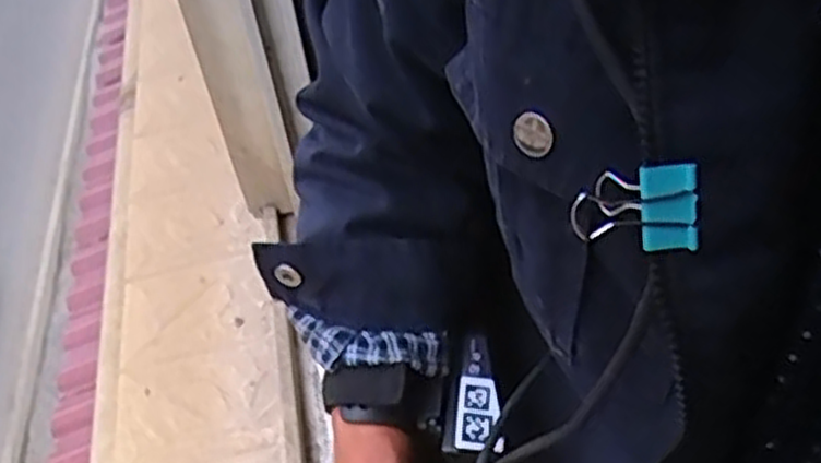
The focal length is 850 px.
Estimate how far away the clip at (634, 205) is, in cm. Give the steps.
Edge pixels: (570, 208), (698, 208)
Actual size ≈ 3.9 cm
Size in pixels = 698 - 570 = 128 px
Depth = focal length × actual size / size in pixels = 850 × 3.9 / 128 = 25.9 cm
